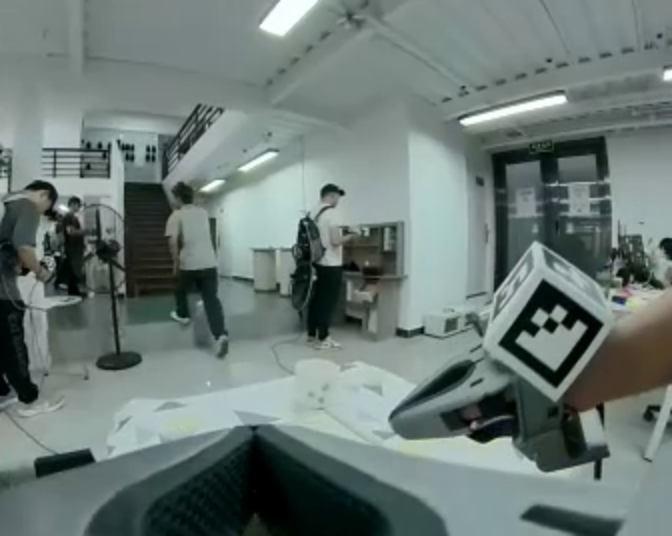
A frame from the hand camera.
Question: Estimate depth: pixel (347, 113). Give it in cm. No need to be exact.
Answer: about 398 cm

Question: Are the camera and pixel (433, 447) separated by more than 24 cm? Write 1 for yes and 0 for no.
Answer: 1

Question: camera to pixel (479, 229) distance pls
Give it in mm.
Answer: about 4670 mm

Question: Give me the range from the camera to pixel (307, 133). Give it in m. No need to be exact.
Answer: about 4.62 m

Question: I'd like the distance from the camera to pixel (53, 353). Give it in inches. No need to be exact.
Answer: about 75 in

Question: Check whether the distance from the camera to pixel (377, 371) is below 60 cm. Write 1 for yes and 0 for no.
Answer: 0

